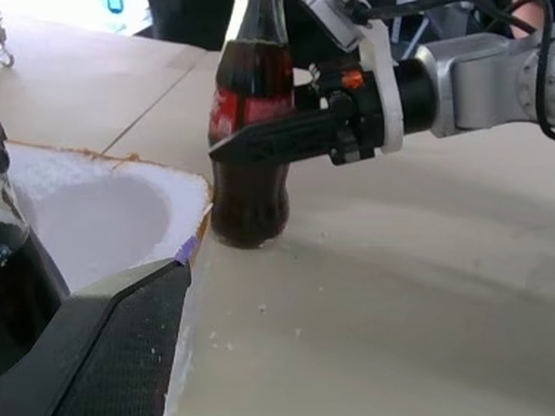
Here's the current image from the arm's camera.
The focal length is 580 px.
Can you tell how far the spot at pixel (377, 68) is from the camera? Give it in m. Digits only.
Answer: 0.351
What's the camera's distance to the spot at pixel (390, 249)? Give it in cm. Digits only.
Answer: 40.9
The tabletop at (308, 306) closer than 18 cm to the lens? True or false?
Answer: False.
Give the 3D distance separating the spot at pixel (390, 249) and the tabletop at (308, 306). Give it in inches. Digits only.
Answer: 3.4
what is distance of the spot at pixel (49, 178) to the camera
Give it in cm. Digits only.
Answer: 28.6
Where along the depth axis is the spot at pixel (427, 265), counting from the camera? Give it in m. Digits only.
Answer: 0.398
